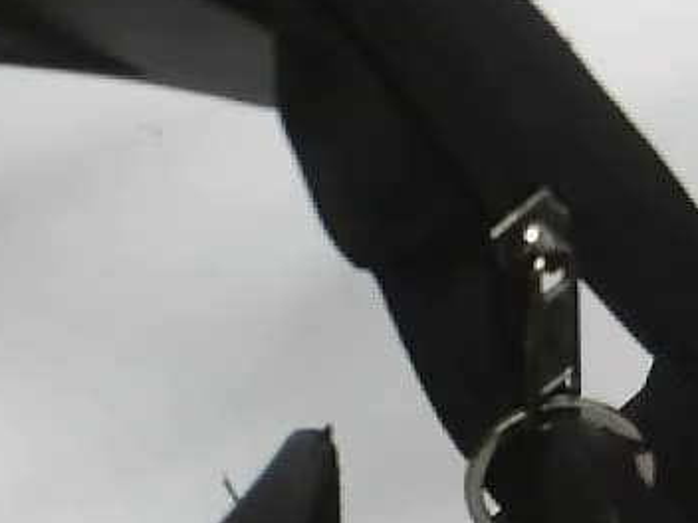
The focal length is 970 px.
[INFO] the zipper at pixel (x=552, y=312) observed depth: 10.5 centimetres
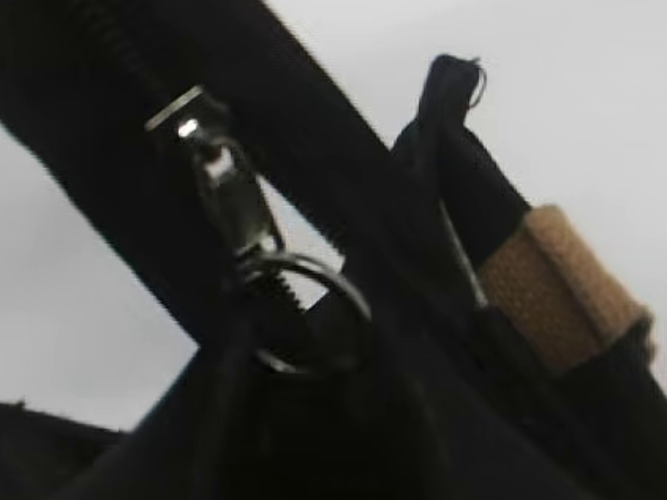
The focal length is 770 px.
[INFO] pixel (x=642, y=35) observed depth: 37.4 centimetres
